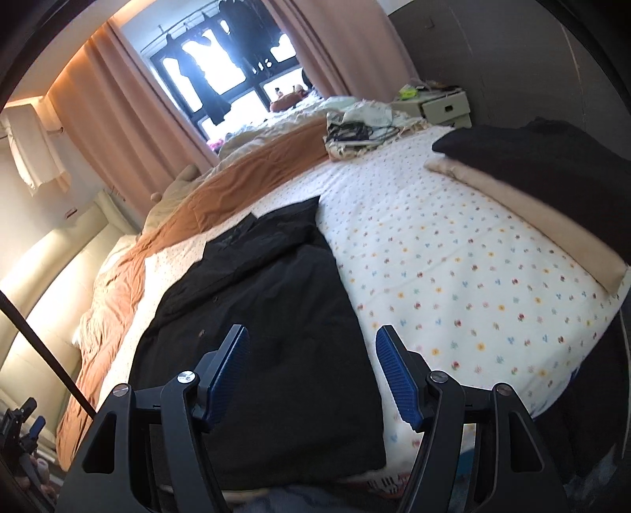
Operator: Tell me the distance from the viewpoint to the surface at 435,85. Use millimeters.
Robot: The z-distance from the camera to the surface at 435,85 is 1234 mm.
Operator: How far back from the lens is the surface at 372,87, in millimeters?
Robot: The surface at 372,87 is at a depth of 1384 mm.
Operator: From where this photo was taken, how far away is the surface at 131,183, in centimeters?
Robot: The range from the camera to the surface at 131,183 is 147.6 cm.
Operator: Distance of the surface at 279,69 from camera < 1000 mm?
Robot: nope
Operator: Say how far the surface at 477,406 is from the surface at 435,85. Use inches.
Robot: The actual distance between the surface at 477,406 and the surface at 435,85 is close to 77.7 in.
